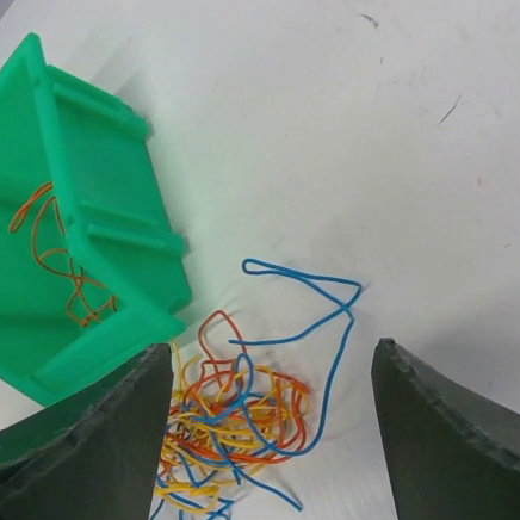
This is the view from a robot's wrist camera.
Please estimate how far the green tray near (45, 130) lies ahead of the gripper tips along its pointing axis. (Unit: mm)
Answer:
150 mm
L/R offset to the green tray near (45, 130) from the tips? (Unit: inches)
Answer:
4.6 in left
